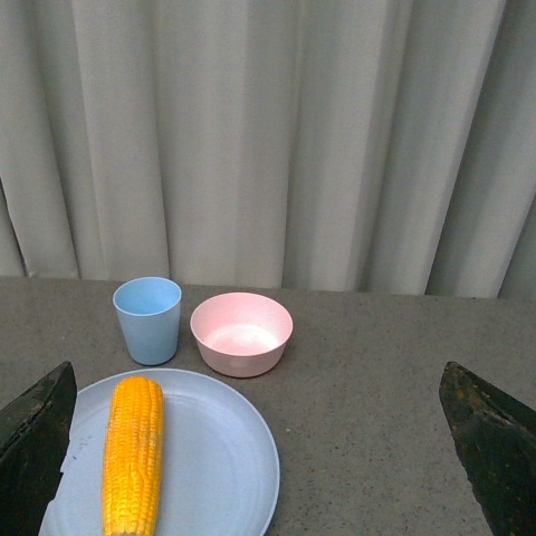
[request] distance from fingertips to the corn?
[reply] about 301 mm
